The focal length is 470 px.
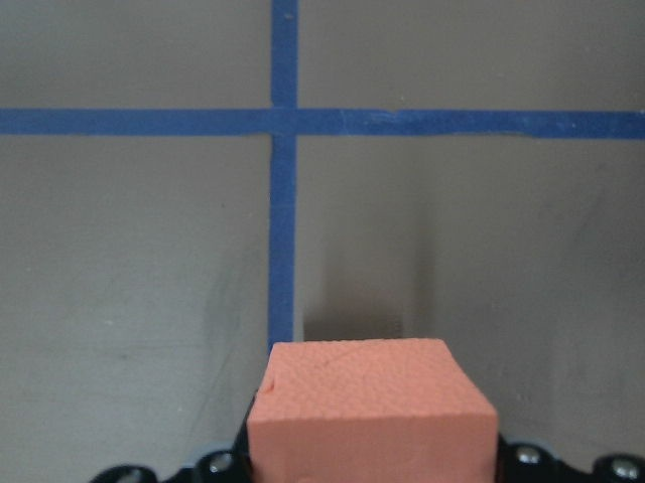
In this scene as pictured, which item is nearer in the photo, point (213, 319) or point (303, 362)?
point (303, 362)

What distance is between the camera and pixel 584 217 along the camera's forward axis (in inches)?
6.77

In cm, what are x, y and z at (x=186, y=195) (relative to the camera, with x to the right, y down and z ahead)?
(-5.2, -1.8, 17.9)

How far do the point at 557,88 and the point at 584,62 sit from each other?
12 mm

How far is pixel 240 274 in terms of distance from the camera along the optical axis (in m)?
0.18

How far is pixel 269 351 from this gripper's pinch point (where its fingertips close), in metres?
0.04

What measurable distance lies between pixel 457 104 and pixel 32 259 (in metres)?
0.17

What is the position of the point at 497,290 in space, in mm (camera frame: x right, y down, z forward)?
(65, 18, 176)

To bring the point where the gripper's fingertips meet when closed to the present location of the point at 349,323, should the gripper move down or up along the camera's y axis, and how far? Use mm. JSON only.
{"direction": "up", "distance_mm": 27}

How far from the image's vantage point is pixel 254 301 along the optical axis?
0.597ft

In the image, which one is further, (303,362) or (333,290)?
(333,290)

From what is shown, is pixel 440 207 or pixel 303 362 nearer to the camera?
pixel 303 362

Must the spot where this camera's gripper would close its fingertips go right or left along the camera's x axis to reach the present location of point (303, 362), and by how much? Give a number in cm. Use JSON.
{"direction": "left", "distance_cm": 1.8}

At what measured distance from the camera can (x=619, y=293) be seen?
174 millimetres

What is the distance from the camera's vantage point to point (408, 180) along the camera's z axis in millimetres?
174

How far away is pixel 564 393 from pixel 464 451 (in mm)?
91

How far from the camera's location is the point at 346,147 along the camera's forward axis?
17.4 cm

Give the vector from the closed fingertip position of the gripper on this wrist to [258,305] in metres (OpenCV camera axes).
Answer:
(-0.038, -0.033, 0.022)

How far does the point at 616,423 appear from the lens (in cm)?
17.8

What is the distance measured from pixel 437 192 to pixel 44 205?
15.2 cm

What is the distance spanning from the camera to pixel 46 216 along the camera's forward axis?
18.3 cm

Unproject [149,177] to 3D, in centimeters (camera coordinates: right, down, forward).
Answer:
(-6.7, -2.5, 18.0)

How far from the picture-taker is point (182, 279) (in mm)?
183

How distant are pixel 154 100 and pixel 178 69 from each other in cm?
1.5

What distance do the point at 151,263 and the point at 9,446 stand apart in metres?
0.10
